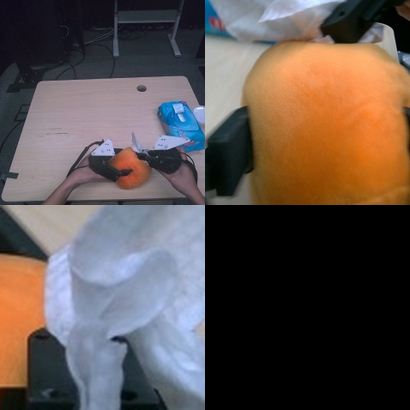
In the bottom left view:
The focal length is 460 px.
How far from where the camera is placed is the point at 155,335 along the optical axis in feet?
0.328

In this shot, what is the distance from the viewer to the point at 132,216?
94 millimetres

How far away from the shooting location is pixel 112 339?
9.5 cm

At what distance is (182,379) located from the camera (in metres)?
0.098

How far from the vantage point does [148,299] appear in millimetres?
98

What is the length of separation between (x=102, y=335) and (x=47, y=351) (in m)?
0.012

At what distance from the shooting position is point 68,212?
314 mm

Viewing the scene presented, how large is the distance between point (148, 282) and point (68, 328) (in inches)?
0.74

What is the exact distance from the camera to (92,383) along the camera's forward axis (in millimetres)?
82

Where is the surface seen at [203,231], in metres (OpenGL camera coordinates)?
(0.020, 0.016, -0.100)

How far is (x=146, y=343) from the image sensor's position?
99 millimetres

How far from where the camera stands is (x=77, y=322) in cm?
9.4

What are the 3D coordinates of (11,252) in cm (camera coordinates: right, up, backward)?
(-3.2, 1.9, -15.9)

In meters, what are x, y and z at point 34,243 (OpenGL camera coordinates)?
(-0.024, 0.022, -0.161)
